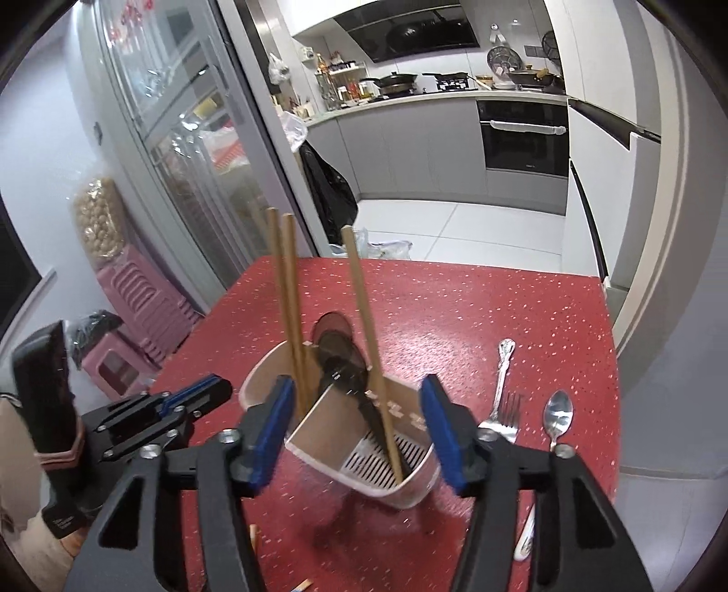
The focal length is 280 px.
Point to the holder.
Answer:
(409,490)

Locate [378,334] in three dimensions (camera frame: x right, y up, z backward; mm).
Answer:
(31, -33, -400)

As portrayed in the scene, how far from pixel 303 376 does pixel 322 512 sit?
15.5 cm

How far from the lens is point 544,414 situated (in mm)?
236

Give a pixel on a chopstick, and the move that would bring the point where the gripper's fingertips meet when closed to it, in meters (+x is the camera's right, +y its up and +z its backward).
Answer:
[374,359], offset (0.011, 0.003, -0.062)

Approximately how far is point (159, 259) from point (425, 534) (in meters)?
1.604

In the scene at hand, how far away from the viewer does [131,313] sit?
1100mm

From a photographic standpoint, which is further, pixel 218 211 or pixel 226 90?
pixel 218 211

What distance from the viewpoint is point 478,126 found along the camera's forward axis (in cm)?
128.5

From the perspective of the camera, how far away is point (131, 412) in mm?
146

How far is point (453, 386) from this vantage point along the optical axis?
0.307 meters

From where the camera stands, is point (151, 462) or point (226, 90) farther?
point (226, 90)

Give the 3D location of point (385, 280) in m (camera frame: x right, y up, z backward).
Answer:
(0.049, 0.053, -0.484)

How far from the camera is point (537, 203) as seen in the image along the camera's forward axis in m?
1.413

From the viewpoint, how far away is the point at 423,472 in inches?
6.13

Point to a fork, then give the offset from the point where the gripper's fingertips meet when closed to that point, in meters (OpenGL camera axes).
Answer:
(500, 410), offset (0.154, -0.070, -0.130)

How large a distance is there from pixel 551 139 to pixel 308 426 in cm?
178.4

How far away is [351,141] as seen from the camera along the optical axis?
1.843m

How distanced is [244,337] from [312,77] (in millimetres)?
2303

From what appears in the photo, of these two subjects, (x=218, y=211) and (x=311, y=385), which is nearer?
(x=311, y=385)
